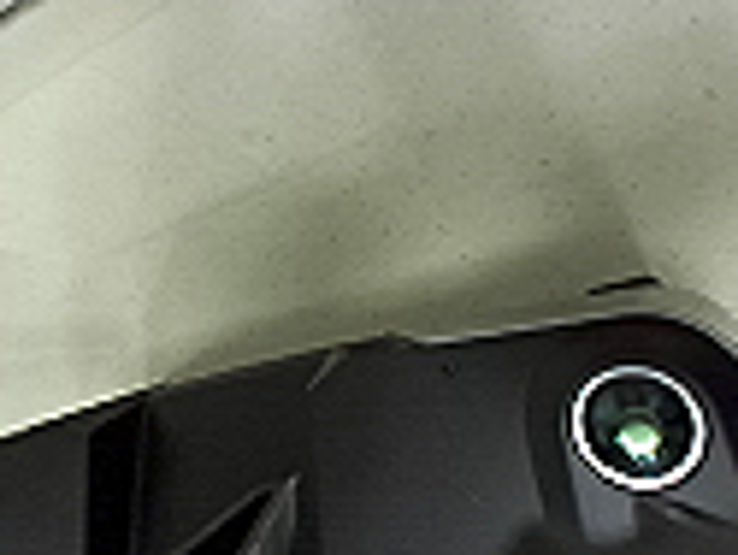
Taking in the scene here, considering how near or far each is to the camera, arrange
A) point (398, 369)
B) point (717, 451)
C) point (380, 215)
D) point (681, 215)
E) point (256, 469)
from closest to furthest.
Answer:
point (717, 451), point (398, 369), point (256, 469), point (681, 215), point (380, 215)

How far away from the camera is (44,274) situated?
2.809ft

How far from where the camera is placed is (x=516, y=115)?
57.0 cm

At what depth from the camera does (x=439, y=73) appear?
614mm

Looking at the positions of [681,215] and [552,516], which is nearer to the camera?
[552,516]

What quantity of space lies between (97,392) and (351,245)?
0.447 m

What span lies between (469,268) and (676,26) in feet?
1.025

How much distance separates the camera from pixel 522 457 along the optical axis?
0.255 meters

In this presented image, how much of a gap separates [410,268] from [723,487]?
0.405 metres

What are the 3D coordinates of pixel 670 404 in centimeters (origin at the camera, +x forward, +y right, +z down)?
(22.7, 13.1, 5.5)

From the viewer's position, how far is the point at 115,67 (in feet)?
2.734

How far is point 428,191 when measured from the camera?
0.602m

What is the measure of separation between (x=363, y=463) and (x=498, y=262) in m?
0.322

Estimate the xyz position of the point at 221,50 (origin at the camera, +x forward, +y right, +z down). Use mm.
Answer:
(755, -206, -319)

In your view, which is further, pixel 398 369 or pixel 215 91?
pixel 215 91

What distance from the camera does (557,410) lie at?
251mm

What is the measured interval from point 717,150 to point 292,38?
0.520 meters

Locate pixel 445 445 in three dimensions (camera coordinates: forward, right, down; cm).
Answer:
(27.4, 4.0, 8.7)

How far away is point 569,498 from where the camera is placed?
0.242m

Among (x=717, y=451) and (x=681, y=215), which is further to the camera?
(x=681, y=215)

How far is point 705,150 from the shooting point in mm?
488

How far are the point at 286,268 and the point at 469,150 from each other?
0.860ft

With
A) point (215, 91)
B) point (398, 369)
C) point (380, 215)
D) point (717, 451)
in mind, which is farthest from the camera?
point (215, 91)
